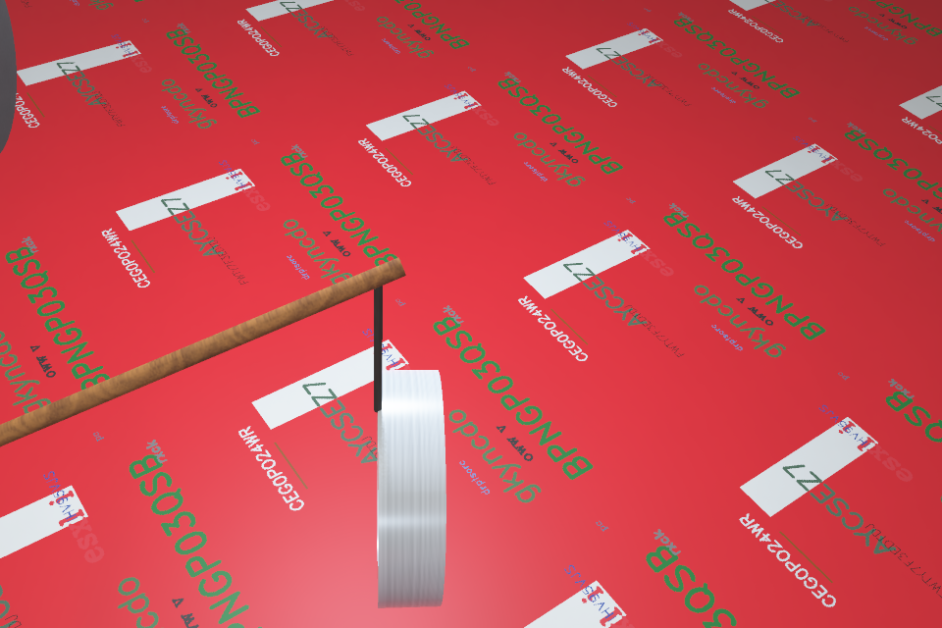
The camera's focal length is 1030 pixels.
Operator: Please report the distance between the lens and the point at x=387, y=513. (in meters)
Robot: 0.363
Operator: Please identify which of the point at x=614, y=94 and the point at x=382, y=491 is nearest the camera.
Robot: point at x=382, y=491
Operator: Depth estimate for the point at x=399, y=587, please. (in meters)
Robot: 0.375
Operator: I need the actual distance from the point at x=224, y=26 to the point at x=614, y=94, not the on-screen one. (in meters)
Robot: 0.408
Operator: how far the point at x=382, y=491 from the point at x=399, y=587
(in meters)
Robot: 0.039
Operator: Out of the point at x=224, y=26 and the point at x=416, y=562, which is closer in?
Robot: point at x=416, y=562
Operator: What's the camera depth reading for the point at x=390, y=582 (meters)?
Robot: 0.373
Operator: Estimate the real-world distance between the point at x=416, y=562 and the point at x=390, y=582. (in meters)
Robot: 0.013
